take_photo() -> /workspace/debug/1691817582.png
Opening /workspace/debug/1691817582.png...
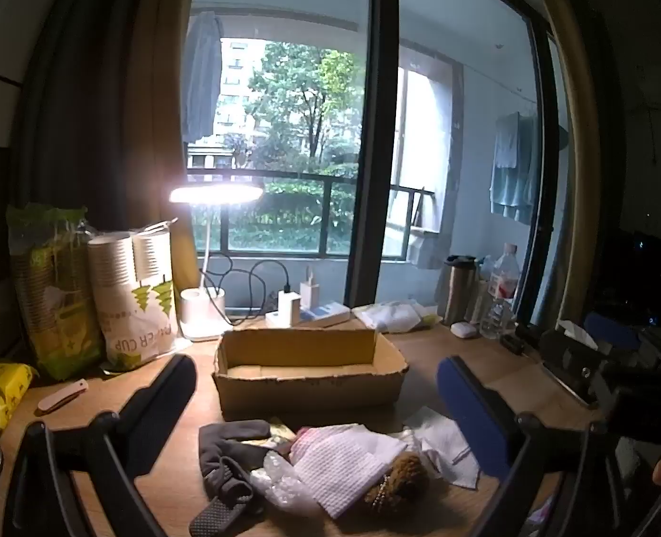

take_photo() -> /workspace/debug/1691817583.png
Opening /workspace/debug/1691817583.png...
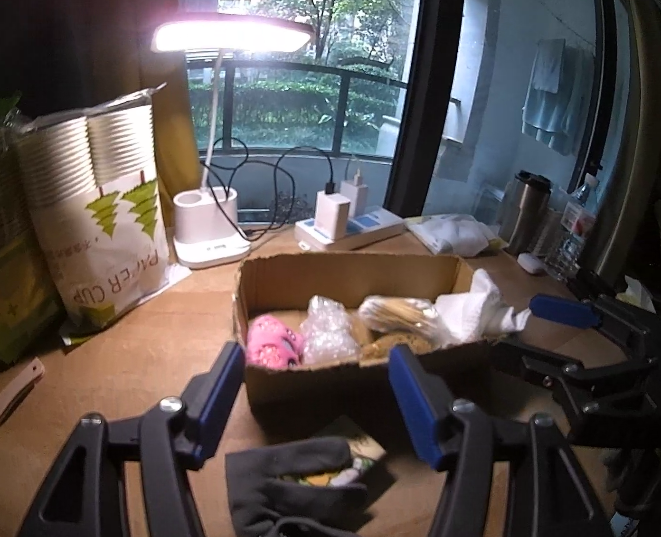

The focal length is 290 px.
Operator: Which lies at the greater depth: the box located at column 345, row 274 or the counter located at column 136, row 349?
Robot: box
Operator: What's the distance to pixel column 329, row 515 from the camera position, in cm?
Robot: 13
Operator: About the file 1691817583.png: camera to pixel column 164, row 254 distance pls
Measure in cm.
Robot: 29
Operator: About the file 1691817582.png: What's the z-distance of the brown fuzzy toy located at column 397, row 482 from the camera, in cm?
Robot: 22
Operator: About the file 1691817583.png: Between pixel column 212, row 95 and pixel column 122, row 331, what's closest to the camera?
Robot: pixel column 122, row 331
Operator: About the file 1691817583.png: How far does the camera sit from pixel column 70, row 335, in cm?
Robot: 20
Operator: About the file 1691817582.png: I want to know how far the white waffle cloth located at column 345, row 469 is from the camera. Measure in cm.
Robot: 24
